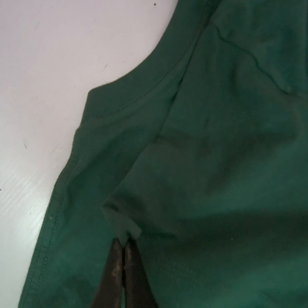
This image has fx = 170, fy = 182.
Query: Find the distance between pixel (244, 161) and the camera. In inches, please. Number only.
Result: 5.0
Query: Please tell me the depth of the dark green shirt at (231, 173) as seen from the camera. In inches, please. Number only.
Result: 5.0
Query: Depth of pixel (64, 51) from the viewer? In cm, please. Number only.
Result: 13.3
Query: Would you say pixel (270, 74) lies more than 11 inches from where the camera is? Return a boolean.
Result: false
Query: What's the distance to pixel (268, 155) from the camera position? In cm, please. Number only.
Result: 12.9
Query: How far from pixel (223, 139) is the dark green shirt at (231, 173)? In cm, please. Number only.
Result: 2.4
